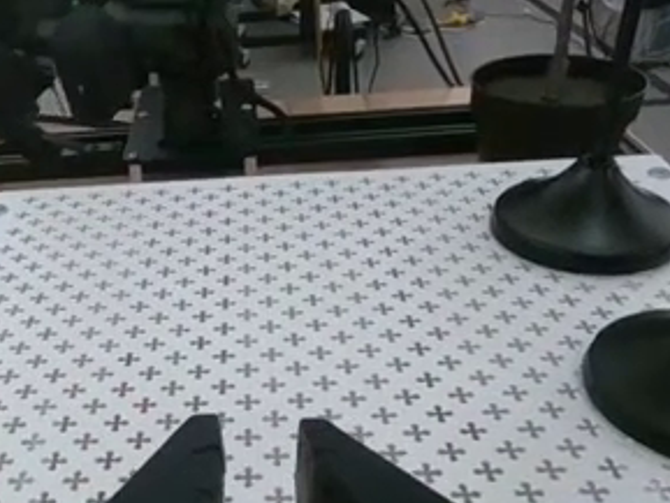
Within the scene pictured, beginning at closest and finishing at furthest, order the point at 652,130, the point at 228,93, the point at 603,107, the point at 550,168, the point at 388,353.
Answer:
the point at 388,353
the point at 550,168
the point at 603,107
the point at 228,93
the point at 652,130

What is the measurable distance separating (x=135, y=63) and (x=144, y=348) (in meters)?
0.29

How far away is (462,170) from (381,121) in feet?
1.27

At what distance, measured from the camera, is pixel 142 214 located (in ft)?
1.09

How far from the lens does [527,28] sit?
3.77m

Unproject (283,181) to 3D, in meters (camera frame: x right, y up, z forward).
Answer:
(-0.025, 0.032, 0.359)

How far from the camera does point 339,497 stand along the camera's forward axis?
0.08 m

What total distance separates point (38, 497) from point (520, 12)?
13.530 feet

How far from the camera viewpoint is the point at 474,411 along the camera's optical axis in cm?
22.7

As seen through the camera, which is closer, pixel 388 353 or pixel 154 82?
pixel 388 353

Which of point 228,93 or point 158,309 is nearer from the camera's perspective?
point 158,309

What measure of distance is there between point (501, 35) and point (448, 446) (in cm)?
366.5

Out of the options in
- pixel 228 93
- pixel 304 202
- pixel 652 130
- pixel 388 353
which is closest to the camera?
pixel 388 353

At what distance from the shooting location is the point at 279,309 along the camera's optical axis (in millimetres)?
271

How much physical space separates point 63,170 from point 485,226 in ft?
1.57

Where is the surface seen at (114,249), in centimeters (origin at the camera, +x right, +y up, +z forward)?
(-9.1, 0.1, 30.5)

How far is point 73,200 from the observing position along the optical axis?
34.2cm

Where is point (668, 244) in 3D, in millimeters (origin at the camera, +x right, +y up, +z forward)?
(117, 1, 299)

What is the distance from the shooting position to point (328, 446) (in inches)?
3.64

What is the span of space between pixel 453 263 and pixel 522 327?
4.5 centimetres

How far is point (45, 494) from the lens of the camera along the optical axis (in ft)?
0.62

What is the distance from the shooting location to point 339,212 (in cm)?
33.4
